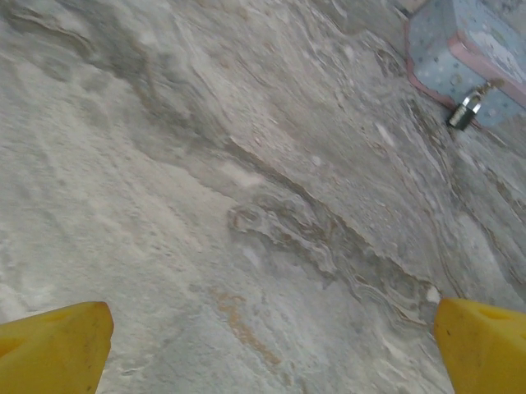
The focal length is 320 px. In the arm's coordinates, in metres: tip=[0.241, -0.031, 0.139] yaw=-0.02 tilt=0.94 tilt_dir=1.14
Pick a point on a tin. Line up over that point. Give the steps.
Tin: at (460, 49)
Spot straight below the gripper: (171, 323)
Offset right in the picture ~ 0.285 m
Offset up in the picture ~ 0.300 m
Picture right, in the arm's axes = (cos(yaw), sin(yaw)) = (cos(-0.02), sin(-0.02)) = (1.000, -0.020)
Picture up, in the arm's axes = (-sin(yaw), cos(yaw)) = (0.020, 1.000)
Move = offset right * picture right + offset up * picture up = 0.285 * (1.000, -0.020) + 0.300 * (0.020, 1.000) = (0.291, 0.294) m
New position = tip + move = (0.241, -0.031) + (0.291, 0.294) = (0.532, 0.263) m
Distance to move = sqrt(0.291**2 + 0.294**2) = 0.414 m
Lined up before the move (within 0.02 m)? 0.414 >= 0.02, so no
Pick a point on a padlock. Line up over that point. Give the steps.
Padlock: at (463, 111)
Spot straight below the gripper: (171, 323)
Offset right in the picture ~ 0.348 m
Offset up in the picture ~ 0.265 m
Picture right, in the arm's axes = (cos(yaw), sin(yaw)) = (cos(-0.02), sin(-0.02)) = (1.000, -0.020)
Picture up, in the arm's axes = (-sin(yaw), cos(yaw)) = (0.020, 1.000)
Move = offset right * picture right + offset up * picture up = 0.348 * (1.000, -0.020) + 0.265 * (0.020, 1.000) = (0.353, 0.258) m
New position = tip + move = (0.241, -0.031) + (0.353, 0.258) = (0.594, 0.227) m
Distance to move = sqrt(0.353**2 + 0.258**2) = 0.437 m
Lined up before the move (within 0.02 m)? 0.437 >= 0.02, so no
